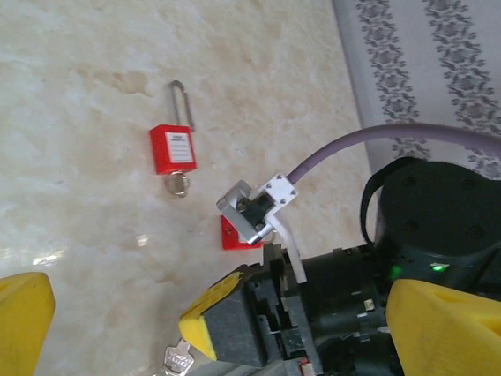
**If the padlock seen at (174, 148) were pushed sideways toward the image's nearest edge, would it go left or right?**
Left.

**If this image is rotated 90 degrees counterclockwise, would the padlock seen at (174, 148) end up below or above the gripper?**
Below.

